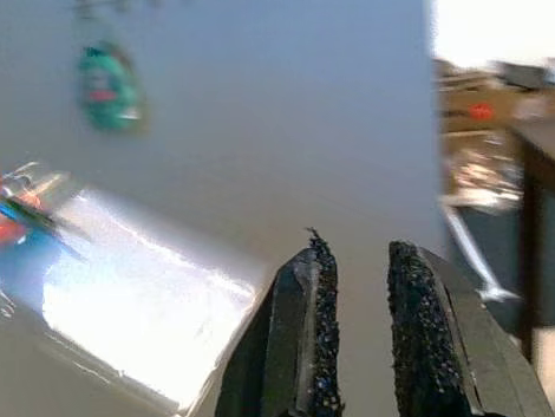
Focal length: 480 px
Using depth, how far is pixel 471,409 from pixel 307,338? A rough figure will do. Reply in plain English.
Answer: Around 26 mm.
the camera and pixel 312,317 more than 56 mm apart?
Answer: Yes
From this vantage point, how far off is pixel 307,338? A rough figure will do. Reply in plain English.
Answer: It's 76 mm away.
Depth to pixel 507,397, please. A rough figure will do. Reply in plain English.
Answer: Maybe 66 mm.
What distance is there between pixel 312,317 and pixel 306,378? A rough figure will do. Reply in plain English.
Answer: About 12 mm, straight-line.
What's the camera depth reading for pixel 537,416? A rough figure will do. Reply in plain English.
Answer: 64 mm from the camera.
